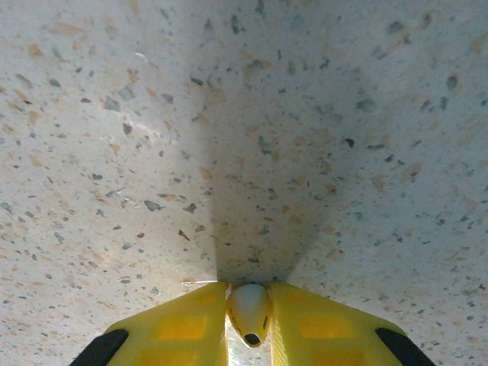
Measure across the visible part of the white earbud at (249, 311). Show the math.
True size ≈ 1.7 cm
Endpoints: (249, 284), (249, 346)
Size in pixels = 346 - 284 = 62 px
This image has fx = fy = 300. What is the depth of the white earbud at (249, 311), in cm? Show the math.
Depth = focal length × true size / size in pixels = 300 × 1.7 / 62 = 8.2 cm
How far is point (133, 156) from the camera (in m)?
0.068
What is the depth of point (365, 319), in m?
0.066
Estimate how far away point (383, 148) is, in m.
0.062
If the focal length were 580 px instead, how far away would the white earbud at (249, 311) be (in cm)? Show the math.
Depth = focal length × true size / size in pixels = 580 × 1.7 / 62 = 15.9 cm
